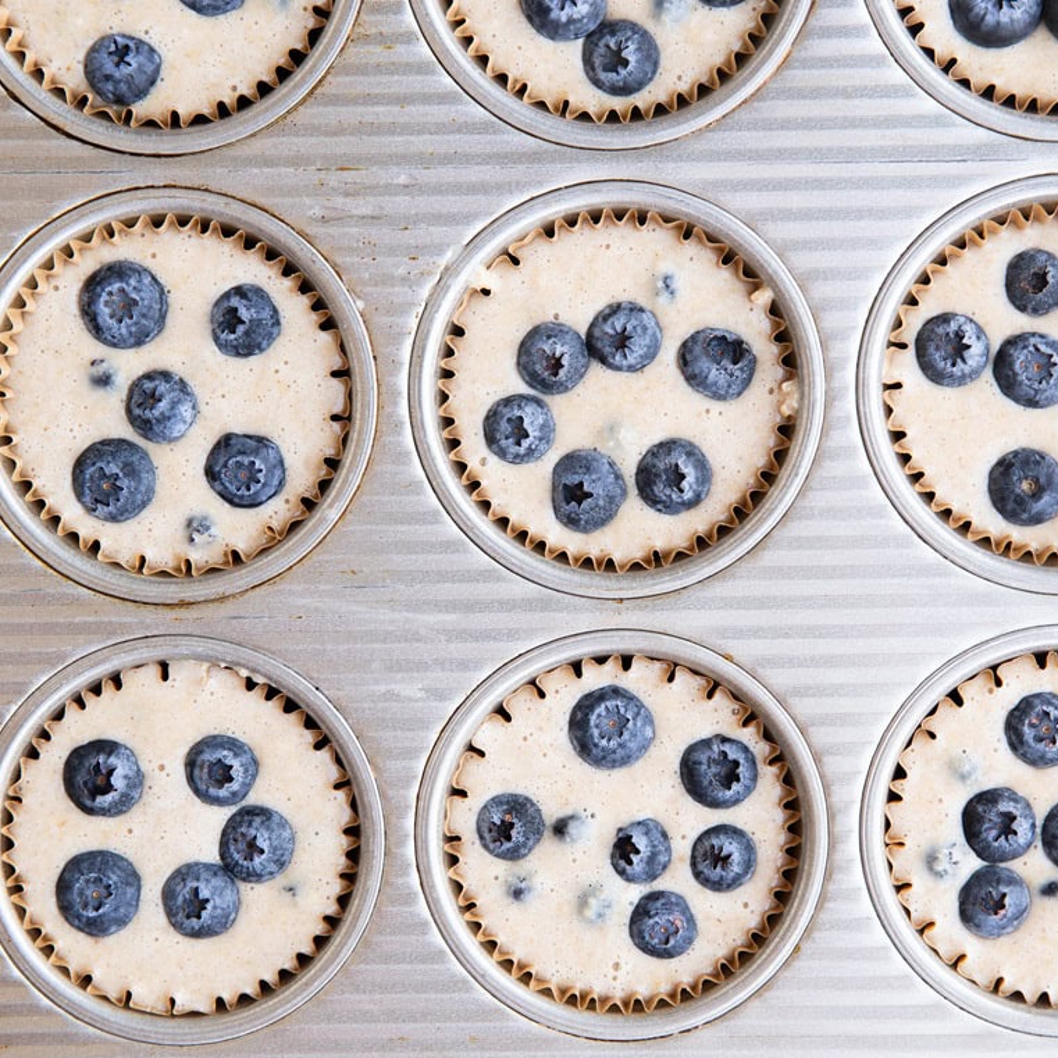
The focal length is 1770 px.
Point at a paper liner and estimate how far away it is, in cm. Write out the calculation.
Position in the image: (471, 435)
Endpoints: (515, 540), (731, 249)
Apparent span = √((731 − 515)² + (540 − 249)²) = 362 px
Actual span ≈ 6.8 cm
Depth = focal length × actual span / apparent span = 1770 × 6.8 / 362 = 33.2 cm
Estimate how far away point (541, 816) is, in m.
0.334
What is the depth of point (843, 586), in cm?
33.2
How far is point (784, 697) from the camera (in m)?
0.333
